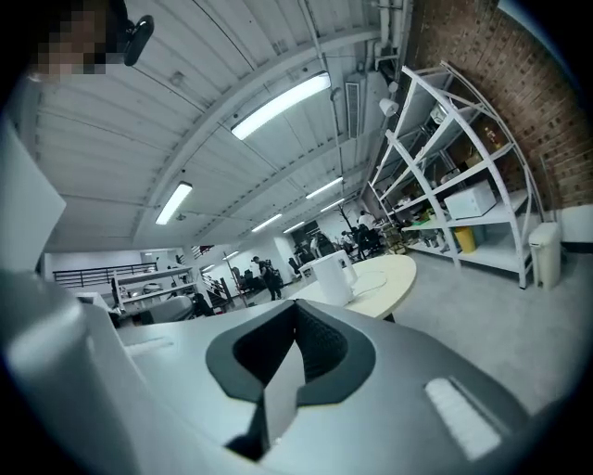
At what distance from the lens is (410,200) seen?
79.67 inches

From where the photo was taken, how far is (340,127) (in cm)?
233.1

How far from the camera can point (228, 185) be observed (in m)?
2.671

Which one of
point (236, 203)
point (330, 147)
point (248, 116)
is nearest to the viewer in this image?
point (248, 116)

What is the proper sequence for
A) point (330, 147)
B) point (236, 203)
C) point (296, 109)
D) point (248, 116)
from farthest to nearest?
point (236, 203)
point (330, 147)
point (296, 109)
point (248, 116)

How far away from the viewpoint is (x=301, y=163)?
112.53 inches

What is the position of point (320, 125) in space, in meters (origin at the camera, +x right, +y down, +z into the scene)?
(0.409, -1.955, 2.139)

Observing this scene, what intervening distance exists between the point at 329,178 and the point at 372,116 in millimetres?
2616

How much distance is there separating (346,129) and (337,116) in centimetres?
52.3

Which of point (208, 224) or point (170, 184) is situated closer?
point (170, 184)

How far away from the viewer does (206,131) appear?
4.020 ft

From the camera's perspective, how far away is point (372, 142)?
125.64 inches

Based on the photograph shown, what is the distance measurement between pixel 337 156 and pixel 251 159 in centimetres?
223.9

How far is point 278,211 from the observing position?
497.3 centimetres

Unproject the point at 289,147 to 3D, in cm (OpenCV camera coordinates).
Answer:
(-14.9, -165.6, 243.9)

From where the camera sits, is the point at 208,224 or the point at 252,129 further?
the point at 208,224

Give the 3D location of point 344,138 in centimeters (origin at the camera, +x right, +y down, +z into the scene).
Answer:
(98.4, -201.1, 253.6)

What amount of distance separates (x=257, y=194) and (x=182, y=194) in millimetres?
1737

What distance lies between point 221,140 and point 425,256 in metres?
3.983

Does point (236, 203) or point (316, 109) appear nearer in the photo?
point (316, 109)

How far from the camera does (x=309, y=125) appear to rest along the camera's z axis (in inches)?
81.16

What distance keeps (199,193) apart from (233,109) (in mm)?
1771

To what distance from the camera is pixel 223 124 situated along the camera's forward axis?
57.37 inches
